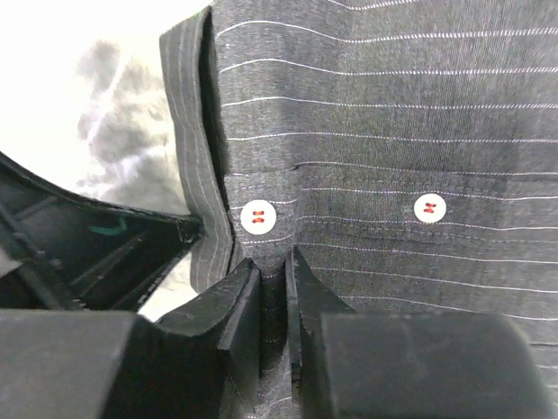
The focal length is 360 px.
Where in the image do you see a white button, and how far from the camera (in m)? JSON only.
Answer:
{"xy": [257, 215], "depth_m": 0.130}

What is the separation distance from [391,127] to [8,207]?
151 mm

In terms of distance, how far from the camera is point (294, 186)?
0.449ft

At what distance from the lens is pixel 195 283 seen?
0.230 metres

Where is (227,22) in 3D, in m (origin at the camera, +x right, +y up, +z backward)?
(-0.019, 0.070, -0.132)

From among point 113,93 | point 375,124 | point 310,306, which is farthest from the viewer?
point 113,93

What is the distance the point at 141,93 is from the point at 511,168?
0.189 m

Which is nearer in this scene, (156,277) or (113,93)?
(156,277)

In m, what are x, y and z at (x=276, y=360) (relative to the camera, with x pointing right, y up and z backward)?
(-0.001, -0.058, -0.136)

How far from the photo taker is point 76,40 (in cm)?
19.2

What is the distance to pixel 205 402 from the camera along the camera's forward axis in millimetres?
67

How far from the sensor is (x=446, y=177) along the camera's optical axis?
15.7 centimetres

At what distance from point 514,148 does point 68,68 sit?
229mm

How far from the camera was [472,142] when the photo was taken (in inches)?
5.92

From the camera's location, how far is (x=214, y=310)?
0.268ft

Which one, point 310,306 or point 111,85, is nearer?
point 310,306

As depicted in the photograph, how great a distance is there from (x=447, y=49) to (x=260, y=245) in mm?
111

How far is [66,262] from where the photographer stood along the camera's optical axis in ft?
0.469

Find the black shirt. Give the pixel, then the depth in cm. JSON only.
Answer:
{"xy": [399, 104], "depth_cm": 15.2}
